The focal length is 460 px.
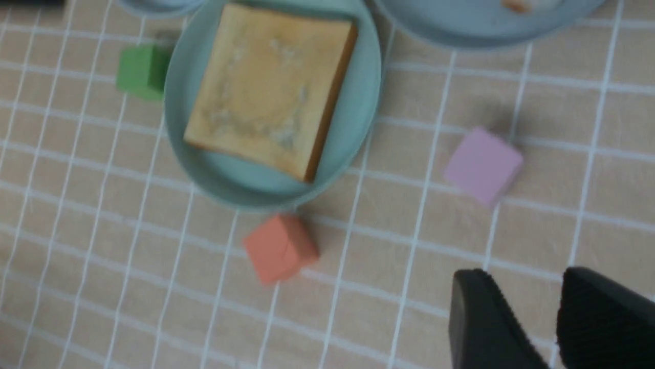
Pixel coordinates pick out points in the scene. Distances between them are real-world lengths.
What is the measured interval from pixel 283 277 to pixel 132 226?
0.16 meters

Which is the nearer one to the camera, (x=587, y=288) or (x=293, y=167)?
(x=587, y=288)

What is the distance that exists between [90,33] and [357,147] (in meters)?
0.31

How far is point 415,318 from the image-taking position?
0.32 m

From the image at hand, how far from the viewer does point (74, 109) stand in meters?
0.45

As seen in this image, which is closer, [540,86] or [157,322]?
[540,86]

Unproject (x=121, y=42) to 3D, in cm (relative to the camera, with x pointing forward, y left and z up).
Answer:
(43.9, 20.4, 14.2)

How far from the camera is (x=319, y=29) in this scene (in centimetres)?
34.6

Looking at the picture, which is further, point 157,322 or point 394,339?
point 157,322

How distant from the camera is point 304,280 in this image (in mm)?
347

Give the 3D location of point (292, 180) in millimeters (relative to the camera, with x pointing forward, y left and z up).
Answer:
(358, 35, 9)

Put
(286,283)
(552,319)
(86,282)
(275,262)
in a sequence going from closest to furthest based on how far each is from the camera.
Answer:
(552,319) < (275,262) < (286,283) < (86,282)

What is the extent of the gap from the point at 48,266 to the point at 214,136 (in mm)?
221

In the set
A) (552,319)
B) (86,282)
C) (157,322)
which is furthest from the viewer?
(86,282)

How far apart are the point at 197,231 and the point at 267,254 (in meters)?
0.09

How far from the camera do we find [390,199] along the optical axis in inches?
13.01

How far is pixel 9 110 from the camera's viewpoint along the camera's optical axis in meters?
0.48

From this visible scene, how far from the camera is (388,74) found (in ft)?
1.12

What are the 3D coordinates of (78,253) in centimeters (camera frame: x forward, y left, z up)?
(42.8, 23.8, -5.6)

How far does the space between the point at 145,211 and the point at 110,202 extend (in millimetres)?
42

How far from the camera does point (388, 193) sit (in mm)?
332

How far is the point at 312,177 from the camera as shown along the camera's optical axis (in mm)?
348

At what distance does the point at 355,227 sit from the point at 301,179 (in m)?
0.05
